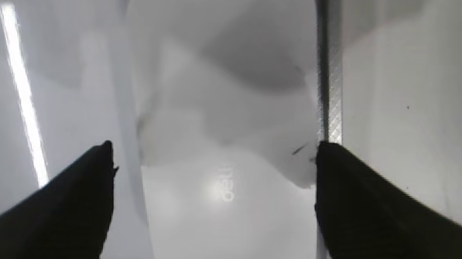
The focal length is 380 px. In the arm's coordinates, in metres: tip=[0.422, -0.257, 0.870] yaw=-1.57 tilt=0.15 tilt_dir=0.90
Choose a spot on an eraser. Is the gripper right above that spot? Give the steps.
Eraser: pixel (227, 126)
Spot straight below the gripper: (216, 148)
Offset right in the picture: about 0.003 m
Offset up in the picture: about 0.008 m
Picture right, in the arm's axes = (cos(yaw), sin(yaw)) = (cos(-1.57), sin(-1.57)) = (0.001, -1.000)
Picture up, in the arm's axes = (-sin(yaw), cos(yaw)) = (1.000, 0.001)
Move = offset right * picture right + offset up * picture up = 0.003 * (0.001, -1.000) + 0.008 * (1.000, 0.001) = (0.008, -0.003) m
New position = tip + move = (0.422, -0.257) + (0.008, -0.003) = (0.430, -0.260) m
Length of the move = sqrt(0.008^2 + (-0.003)^2) = 0.009 m
Lined up (within 0.02 m)? 0.009 < 0.02, so yes
